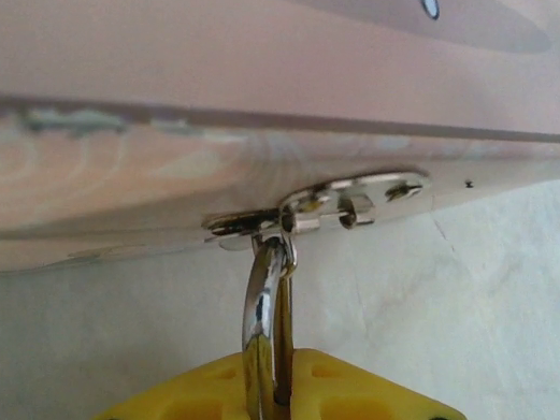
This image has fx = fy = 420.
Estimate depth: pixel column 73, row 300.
About 0.101 m.

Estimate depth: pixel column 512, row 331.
About 0.209 m.

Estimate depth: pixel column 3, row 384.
About 0.089 m.

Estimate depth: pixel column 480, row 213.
About 0.216 m.

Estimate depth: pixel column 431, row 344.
About 0.172 m.

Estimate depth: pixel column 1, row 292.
About 0.093 m.

